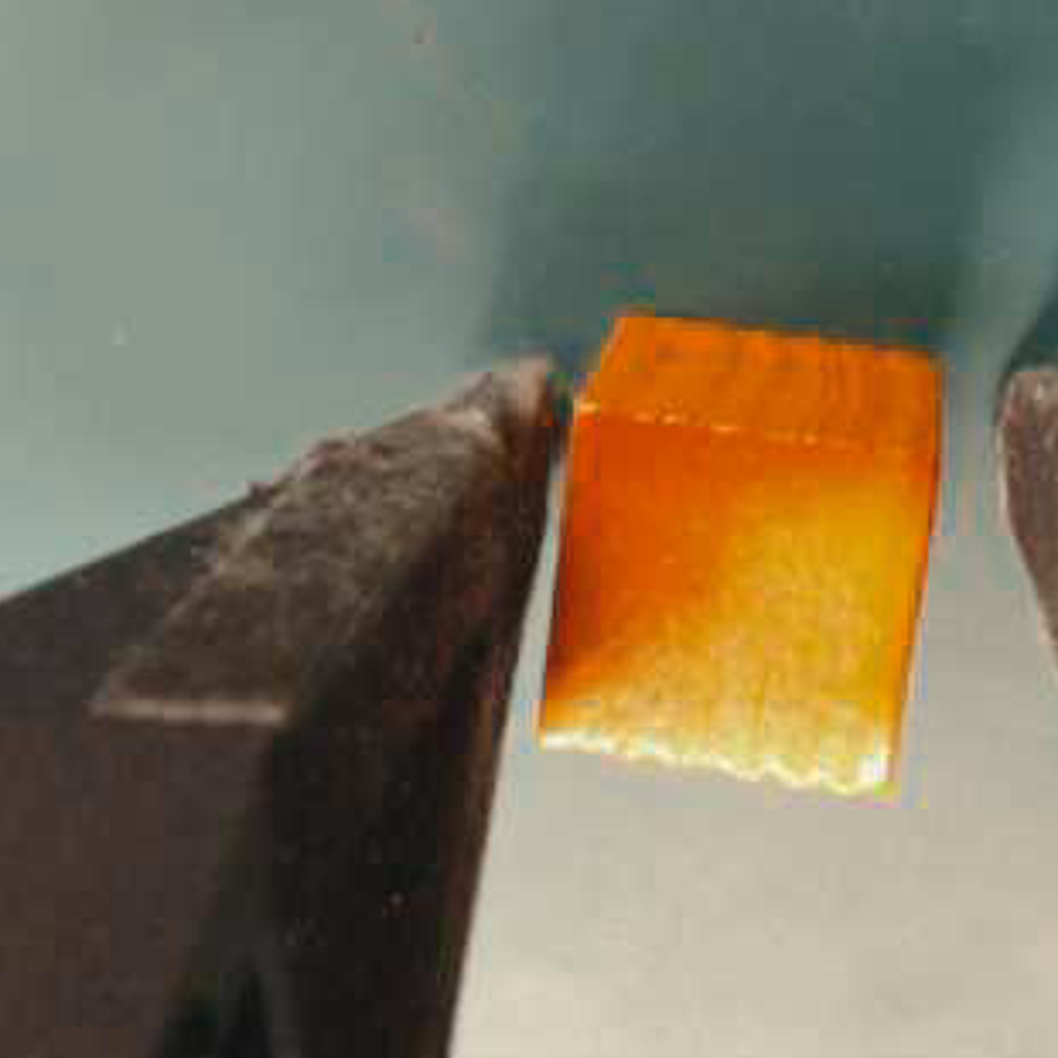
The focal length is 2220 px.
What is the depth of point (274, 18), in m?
0.16
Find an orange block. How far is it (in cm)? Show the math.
Location: (745, 547)
Opposite edges: (711, 770), (771, 331)
Apparent span = √((771 - 711)² + (770 - 331)²) = 443 px
Real span ≈ 3.2 cm
Distance from the camera = focal length · real span / apparent span = 2220 · 3.2 / 443 = 16.0 cm
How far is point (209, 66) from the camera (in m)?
0.17
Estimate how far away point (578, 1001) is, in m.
0.19
